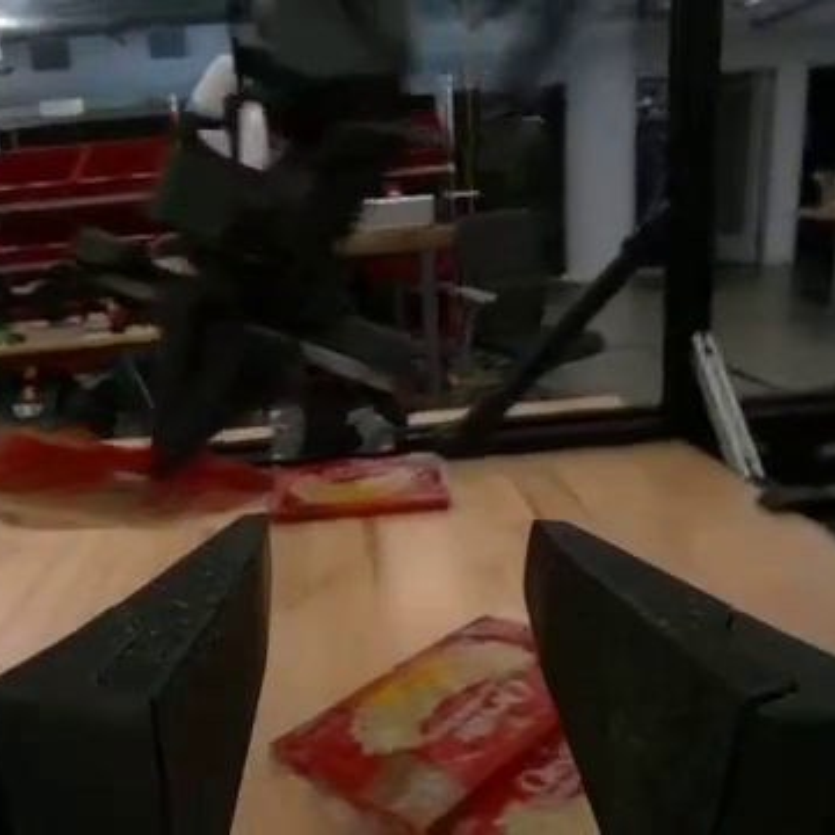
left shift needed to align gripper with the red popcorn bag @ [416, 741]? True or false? False
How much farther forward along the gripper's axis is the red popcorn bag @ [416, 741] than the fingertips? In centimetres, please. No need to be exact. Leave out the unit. 19
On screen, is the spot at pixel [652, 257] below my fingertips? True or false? False
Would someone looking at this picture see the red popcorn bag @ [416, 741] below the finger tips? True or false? True
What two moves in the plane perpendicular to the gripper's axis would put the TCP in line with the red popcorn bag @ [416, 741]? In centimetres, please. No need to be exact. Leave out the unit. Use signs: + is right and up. [3, -21]
